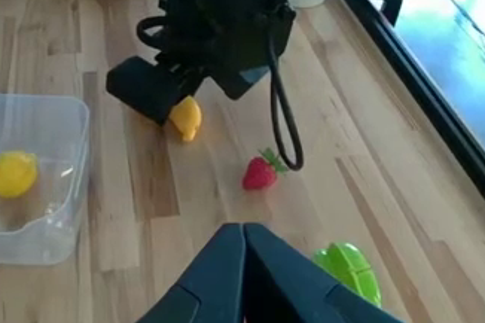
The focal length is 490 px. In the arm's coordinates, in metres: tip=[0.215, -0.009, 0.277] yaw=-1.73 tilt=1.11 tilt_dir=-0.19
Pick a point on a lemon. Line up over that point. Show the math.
Lemon: at (11, 171)
Where the gripper would land: below the picture
Offset right in the picture ≈ -0.172 m
Offset up in the picture ≈ 0.238 m
Picture right, in the arm's axes = (cos(yaw), sin(yaw)) = (cos(-1.73), sin(-1.73)) = (-0.159, -0.987)
Picture up, in the arm's axes = (-sin(yaw), cos(yaw)) = (0.987, -0.159)
Move = offset right × picture right + offset up × picture up = -0.172 × (-0.159, -0.987) + 0.238 × (0.987, -0.159) = (0.262, 0.132) m
Goal = tip + move = (0.215, -0.009) + (0.262, 0.132) = (0.477, 0.123) m
Distance to move = √(0.262² + 0.132²) = 0.293 m
Already lined up (within 0.02 m)? 0.293 ≥ 0.02, so no
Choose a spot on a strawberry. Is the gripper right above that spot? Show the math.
Strawberry: at (267, 165)
Where the gripper would land: below the picture
Offset right in the picture ≈ 0.073 m
Offset up in the picture ≈ 0.267 m
Picture right, in the arm's axes = (cos(yaw), sin(yaw)) = (cos(-1.73), sin(-1.73)) = (-0.159, -0.987)
Picture up, in the arm's axes = (-sin(yaw), cos(yaw)) = (0.987, -0.159)
Move = offset right × picture right + offset up × picture up = 0.073 × (-0.159, -0.987) + 0.267 × (0.987, -0.159) = (0.252, -0.115) m
Goal = tip + move = (0.215, -0.009) + (0.252, -0.115) = (0.467, -0.124) m
Distance to move = √(0.252² + (-0.115)²) = 0.277 m
Lined up (within 0.02 m)? 0.277 ≥ 0.02, so no
